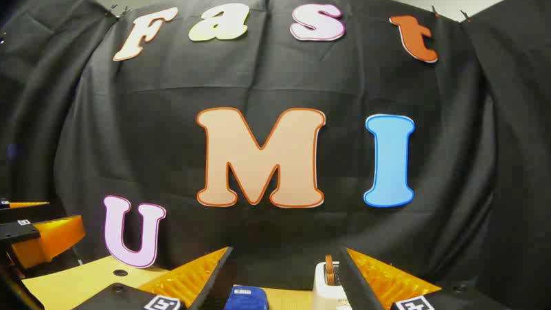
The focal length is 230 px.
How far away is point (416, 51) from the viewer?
654 mm

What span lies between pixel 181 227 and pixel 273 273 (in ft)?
1.136

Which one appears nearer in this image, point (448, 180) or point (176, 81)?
point (448, 180)

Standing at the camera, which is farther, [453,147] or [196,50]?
[196,50]

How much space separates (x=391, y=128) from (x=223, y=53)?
2.072 ft

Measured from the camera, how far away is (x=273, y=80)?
2.207 ft

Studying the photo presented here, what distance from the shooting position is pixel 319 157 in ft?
2.073

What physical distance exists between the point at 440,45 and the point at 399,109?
48.9cm

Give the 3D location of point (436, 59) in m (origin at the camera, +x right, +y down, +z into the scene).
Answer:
(0.639, -0.444, 0.635)

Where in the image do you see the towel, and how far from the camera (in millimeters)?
(244,302), 461 millimeters

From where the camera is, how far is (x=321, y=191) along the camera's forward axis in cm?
62.2

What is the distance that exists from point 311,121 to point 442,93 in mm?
516

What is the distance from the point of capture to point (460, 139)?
54.2cm

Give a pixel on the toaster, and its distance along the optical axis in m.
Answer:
[333,307], 0.331 m

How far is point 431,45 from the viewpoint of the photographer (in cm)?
65.2

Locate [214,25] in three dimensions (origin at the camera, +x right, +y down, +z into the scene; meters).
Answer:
(-0.252, -0.567, 0.700)

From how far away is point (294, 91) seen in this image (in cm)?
65.6

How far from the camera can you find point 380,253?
0.552m
